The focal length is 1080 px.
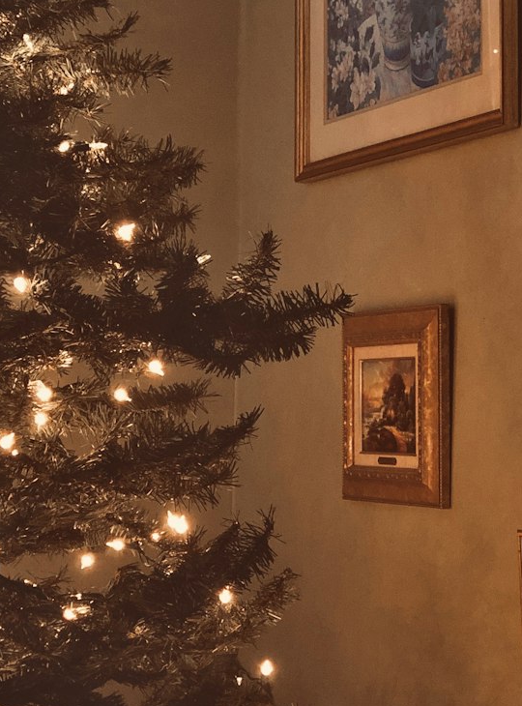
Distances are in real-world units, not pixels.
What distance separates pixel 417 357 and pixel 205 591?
3.29 feet

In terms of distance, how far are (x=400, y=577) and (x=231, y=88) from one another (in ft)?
5.39

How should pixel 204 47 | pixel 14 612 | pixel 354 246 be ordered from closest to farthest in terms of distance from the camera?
pixel 14 612 < pixel 354 246 < pixel 204 47

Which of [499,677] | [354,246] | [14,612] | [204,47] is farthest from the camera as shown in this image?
[204,47]

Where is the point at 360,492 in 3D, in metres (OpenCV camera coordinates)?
(0.25, 0.36, 2.75)

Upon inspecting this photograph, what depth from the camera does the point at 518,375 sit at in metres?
2.34

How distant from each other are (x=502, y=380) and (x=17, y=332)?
1168mm

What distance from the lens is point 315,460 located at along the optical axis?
295 cm

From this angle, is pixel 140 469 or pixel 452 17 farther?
pixel 452 17

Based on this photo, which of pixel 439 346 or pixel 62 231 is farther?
pixel 439 346

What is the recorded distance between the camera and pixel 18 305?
1898 mm

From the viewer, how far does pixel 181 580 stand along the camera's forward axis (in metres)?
1.74

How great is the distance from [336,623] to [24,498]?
1.40m

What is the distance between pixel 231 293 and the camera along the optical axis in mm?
1763

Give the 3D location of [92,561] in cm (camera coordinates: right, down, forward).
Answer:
(-37, 45, 237)

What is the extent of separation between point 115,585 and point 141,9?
2.06 meters

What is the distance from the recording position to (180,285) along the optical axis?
169 cm

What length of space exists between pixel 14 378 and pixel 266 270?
1.44 ft

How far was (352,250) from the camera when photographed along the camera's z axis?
9.35 ft

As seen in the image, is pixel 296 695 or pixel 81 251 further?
pixel 296 695

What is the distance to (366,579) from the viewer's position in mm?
2749

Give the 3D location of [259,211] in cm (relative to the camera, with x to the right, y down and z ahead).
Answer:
(0, -43, 328)

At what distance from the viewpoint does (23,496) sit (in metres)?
1.66
